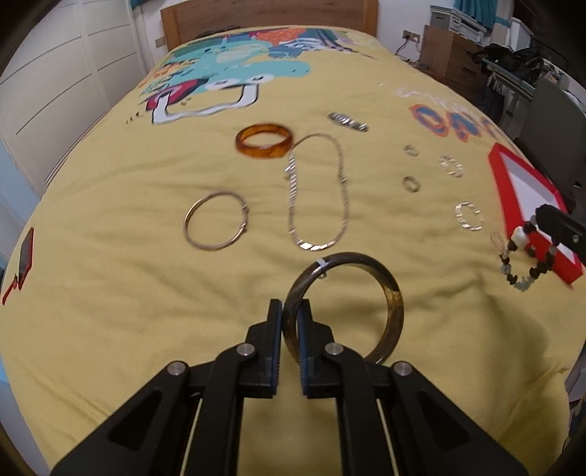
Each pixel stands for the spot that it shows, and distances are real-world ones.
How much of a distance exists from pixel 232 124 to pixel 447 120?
413mm

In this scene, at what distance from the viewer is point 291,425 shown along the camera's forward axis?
11.9 centimetres

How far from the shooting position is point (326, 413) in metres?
0.123

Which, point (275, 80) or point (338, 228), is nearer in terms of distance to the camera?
point (338, 228)

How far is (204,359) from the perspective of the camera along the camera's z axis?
0.147 meters

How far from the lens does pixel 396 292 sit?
0.121 m

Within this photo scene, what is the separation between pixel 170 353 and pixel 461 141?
50.8 centimetres

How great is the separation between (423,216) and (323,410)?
0.645 ft

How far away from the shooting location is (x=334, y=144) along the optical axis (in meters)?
0.259

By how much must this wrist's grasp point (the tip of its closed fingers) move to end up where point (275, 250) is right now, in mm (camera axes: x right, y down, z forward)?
(-12, -32, 57)

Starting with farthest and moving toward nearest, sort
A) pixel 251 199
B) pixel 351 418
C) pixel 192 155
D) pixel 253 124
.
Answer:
pixel 253 124
pixel 192 155
pixel 251 199
pixel 351 418

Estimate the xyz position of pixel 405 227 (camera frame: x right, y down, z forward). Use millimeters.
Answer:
(109, -19, 192)

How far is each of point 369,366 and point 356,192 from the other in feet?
0.587

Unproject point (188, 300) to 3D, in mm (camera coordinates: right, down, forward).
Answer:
(-85, 45, 171)

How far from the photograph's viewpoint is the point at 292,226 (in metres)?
0.199

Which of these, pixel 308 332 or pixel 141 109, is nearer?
pixel 308 332

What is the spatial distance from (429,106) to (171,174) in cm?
51.1

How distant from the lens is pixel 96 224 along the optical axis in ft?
0.715

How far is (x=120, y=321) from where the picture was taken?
0.159 m

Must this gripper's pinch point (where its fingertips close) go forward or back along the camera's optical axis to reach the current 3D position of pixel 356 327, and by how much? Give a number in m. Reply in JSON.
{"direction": "forward", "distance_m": 0.022}

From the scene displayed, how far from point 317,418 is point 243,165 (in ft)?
0.835

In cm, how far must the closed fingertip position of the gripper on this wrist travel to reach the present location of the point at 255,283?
5.2

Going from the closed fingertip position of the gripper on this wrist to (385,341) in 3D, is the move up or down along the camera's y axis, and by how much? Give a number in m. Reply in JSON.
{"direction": "down", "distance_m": 0.024}

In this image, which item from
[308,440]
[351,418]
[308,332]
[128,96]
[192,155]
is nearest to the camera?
[351,418]

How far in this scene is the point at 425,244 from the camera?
0.595 ft

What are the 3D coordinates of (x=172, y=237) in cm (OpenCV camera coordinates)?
(-11.6, -0.9, 20.1)

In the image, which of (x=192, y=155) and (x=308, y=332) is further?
(x=192, y=155)
